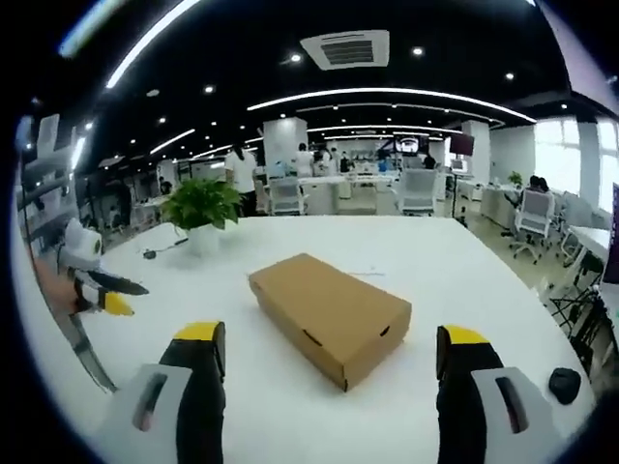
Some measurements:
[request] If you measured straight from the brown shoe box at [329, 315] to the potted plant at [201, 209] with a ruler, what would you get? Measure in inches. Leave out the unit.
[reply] 25.1
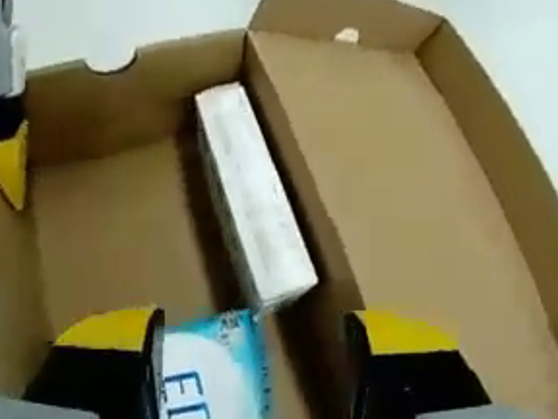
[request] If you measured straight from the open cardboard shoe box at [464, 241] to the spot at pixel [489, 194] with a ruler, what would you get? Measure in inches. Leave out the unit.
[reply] 2.3
